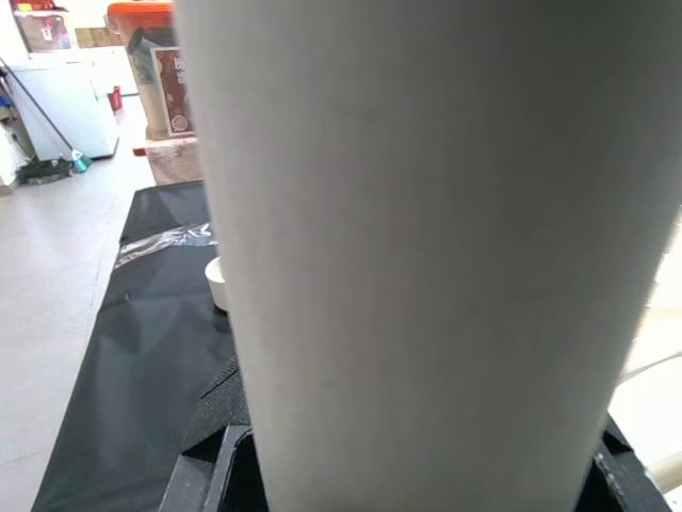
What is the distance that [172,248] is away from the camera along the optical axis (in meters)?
0.518

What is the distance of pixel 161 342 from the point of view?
365 millimetres

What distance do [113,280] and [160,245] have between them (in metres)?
0.076

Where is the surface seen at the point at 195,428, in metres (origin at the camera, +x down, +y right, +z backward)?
(0.029, -0.023, -0.069)

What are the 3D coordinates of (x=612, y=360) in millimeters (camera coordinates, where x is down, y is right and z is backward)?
(13, 33, -51)

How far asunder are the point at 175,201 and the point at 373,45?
26.55 inches

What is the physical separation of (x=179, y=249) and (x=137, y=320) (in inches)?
5.38

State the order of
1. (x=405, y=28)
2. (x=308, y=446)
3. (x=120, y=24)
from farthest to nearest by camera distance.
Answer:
(x=120, y=24) → (x=308, y=446) → (x=405, y=28)

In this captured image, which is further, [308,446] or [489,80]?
[308,446]

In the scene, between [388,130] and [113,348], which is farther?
[113,348]

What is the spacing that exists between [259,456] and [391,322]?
1.37 inches

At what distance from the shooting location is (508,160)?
0.126ft

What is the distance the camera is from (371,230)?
42 mm

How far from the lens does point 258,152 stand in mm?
42

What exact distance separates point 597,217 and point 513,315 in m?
0.012

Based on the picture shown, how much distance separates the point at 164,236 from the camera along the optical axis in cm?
54.9

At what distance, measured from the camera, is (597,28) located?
0.114ft

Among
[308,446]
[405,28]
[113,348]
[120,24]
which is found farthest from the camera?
[120,24]

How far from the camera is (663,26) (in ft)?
0.118

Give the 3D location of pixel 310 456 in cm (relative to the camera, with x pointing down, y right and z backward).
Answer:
(2.8, -0.4, -5.8)

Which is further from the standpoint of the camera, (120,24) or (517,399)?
(120,24)

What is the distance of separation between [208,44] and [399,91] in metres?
0.019

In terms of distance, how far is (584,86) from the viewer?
0.036 metres
